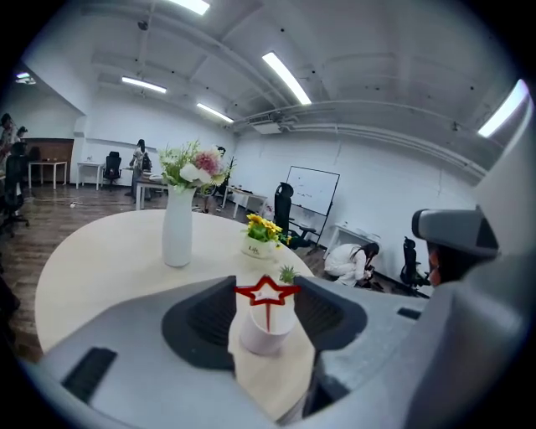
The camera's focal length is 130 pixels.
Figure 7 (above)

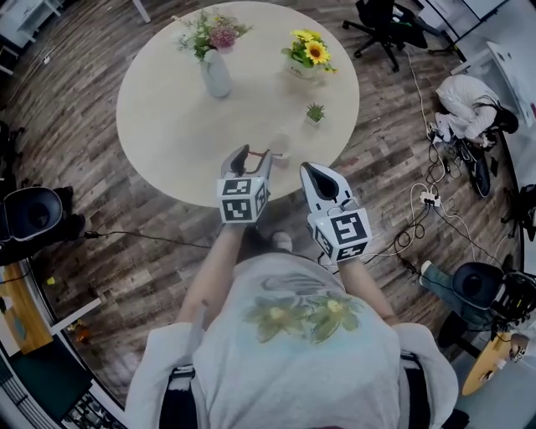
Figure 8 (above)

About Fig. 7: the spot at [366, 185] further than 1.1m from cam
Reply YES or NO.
YES
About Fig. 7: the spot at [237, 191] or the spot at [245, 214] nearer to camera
The spot at [237, 191]
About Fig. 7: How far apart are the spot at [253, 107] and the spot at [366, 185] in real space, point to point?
3.86m
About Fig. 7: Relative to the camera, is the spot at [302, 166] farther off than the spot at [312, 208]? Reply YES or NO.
YES
